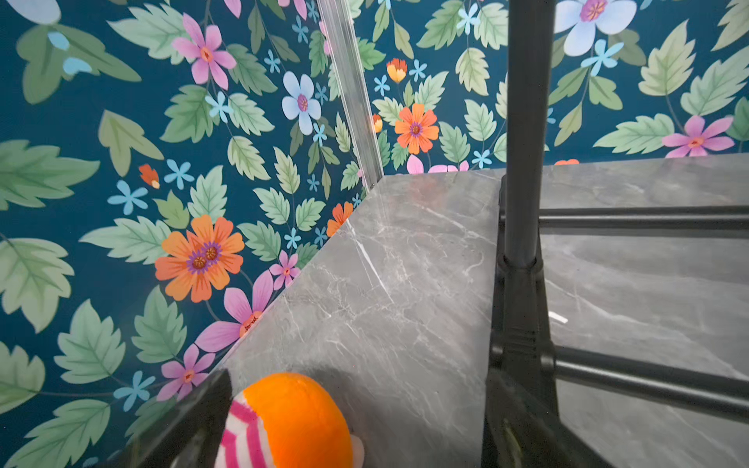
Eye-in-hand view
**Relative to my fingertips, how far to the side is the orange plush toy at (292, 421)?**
3.8 cm left.

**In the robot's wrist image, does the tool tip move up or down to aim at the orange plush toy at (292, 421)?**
Down.

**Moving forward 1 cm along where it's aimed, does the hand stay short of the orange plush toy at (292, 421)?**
Yes.

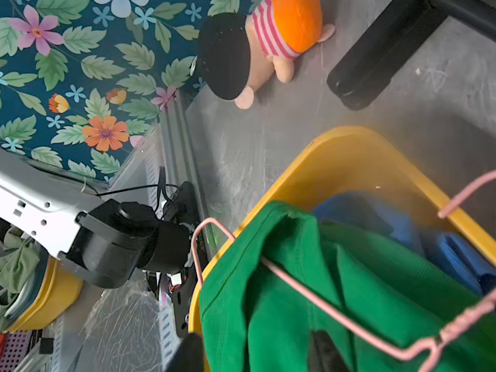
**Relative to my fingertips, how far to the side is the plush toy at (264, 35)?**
2.0 cm right.

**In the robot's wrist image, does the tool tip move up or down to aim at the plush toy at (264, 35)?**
Up.

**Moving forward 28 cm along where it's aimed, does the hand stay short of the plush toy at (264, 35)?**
Yes.

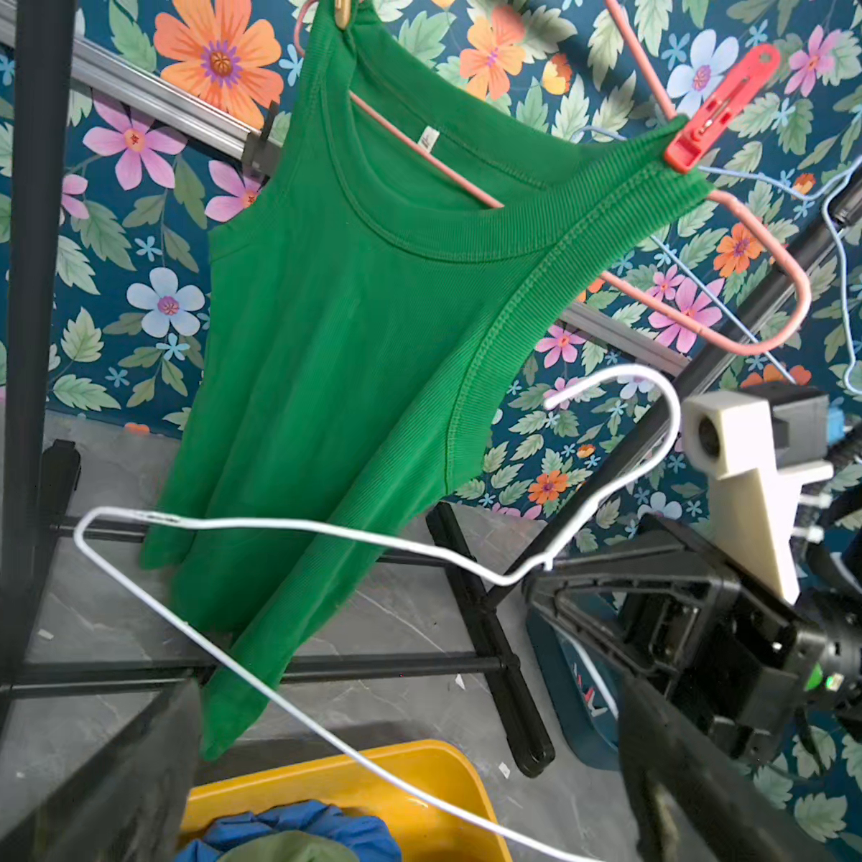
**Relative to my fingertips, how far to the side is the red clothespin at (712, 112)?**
12.3 cm right.

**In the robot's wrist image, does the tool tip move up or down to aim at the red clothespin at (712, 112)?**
Up.

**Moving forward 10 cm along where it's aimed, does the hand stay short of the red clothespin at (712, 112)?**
Yes.

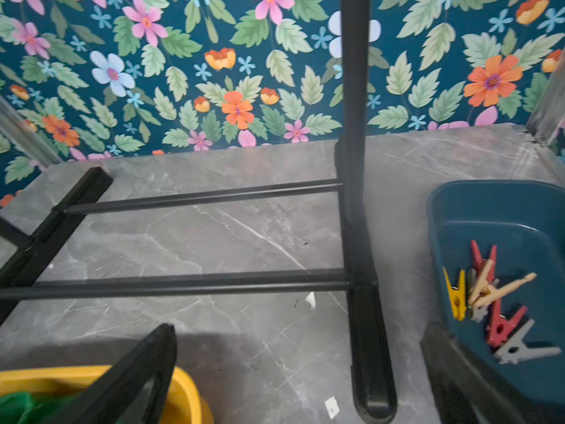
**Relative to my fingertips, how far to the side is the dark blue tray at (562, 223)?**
31.4 cm right.

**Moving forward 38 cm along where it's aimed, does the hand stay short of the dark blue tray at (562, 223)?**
No.

